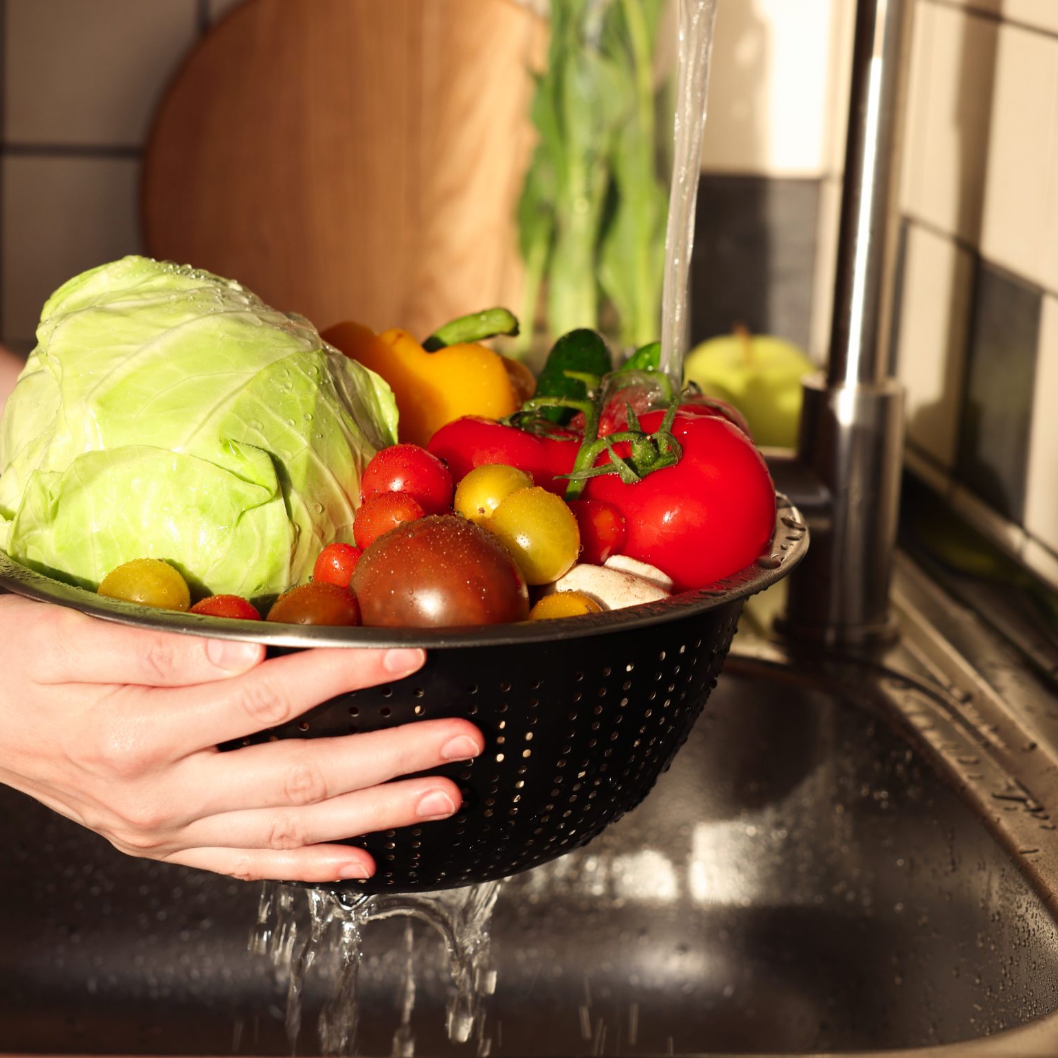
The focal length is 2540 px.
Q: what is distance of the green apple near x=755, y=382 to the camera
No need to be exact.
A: 121 centimetres
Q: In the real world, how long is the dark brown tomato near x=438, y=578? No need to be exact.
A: 5 centimetres
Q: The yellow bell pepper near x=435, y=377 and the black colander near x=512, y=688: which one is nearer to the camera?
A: the black colander
